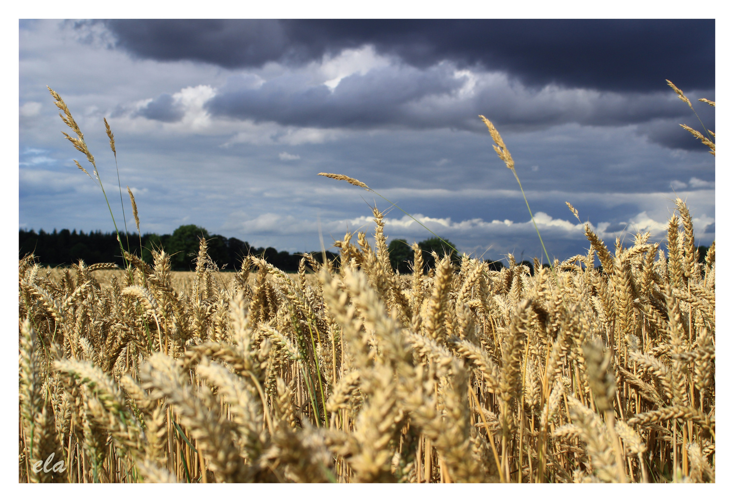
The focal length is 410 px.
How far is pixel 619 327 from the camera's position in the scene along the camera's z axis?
2.33 metres

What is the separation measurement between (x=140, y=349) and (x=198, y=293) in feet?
2.24

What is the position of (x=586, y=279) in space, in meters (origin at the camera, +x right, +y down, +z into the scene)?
(1.72, 0.22, 3.19)

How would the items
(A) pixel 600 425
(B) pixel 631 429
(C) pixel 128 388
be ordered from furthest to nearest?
(B) pixel 631 429 → (A) pixel 600 425 → (C) pixel 128 388

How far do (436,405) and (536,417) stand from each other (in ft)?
2.53

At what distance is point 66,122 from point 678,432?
12.9ft

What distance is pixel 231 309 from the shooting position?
1040 mm

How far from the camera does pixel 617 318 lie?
7.63 feet

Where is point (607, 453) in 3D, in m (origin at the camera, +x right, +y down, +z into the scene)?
(0.51, 0.43, 0.87)

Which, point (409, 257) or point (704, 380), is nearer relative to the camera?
point (704, 380)

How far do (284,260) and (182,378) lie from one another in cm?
274

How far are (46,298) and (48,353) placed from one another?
90 centimetres

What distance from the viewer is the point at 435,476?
1699 millimetres

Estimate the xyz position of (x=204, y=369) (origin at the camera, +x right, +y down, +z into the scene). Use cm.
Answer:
(-32, 23, 81)

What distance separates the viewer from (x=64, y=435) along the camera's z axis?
195 cm

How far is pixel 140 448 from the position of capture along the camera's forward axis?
0.94 m

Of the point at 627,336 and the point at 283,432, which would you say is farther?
the point at 627,336

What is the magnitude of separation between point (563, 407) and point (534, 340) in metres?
0.37

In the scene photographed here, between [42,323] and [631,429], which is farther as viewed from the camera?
[42,323]

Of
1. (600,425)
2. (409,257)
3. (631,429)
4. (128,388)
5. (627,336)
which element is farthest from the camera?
(409,257)

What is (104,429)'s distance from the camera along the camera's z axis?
1209 millimetres

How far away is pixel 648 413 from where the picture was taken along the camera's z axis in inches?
65.4

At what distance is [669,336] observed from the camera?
7.14 ft
